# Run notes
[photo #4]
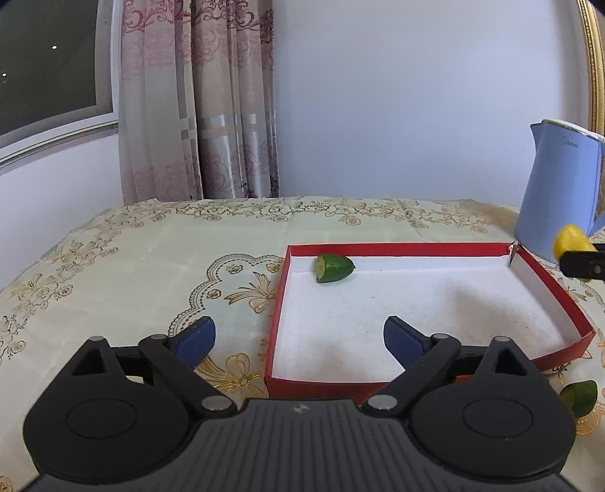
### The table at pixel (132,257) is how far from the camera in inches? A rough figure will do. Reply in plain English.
Roughly 15 inches from the viewpoint.

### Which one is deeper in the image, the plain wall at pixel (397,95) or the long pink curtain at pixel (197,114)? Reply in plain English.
That's the plain wall.

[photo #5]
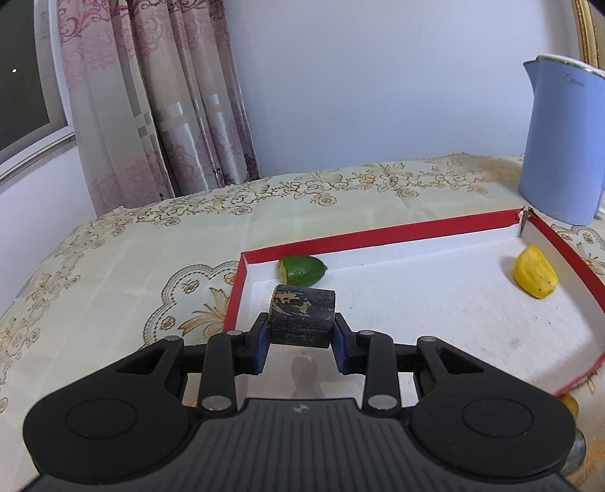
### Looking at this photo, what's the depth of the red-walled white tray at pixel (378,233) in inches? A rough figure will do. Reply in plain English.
Roughly 10 inches.

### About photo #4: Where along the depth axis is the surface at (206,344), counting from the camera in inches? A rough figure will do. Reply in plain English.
Around 5 inches.

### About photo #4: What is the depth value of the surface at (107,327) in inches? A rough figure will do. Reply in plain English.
Around 10 inches.

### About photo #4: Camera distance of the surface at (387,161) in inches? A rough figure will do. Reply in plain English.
Close to 41 inches.

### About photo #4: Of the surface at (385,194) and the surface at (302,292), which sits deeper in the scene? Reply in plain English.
The surface at (385,194) is the farther one.

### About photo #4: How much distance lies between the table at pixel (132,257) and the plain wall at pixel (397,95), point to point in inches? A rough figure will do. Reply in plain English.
40 inches or so.

